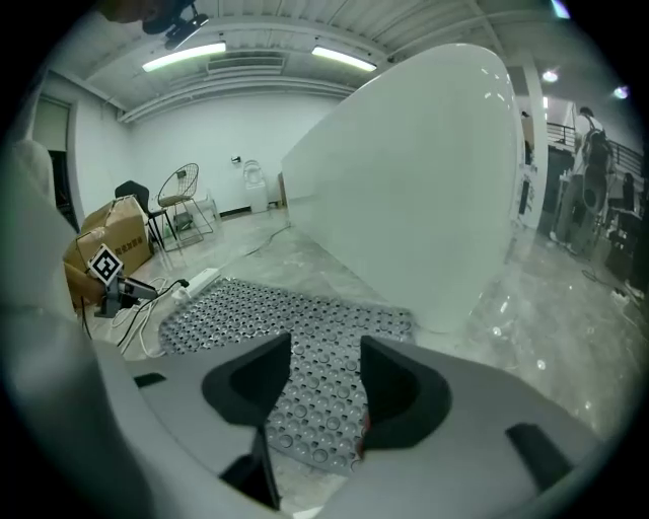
Tell me which of pixel <377, 266> and pixel <438, 263> is more distant from the lens. Answer: pixel <377, 266>
Tell me which of pixel <210, 144> and pixel <372, 239> is more distant from the lens. Answer: pixel <210, 144>
Tell me which of pixel <449, 245> and pixel <380, 169> is more distant from the lens. Answer: pixel <380, 169>
Pixel <255, 212> is less than 6000 mm from camera, true? True or false? Answer: True.
How far does pixel <449, 245> sit from pixel <438, 263> (millimetres)? Just the number. Answer: 41
Distance of pixel <210, 144> relative to pixel <380, 169> (millimetres)? Just the number. Answer: 3569
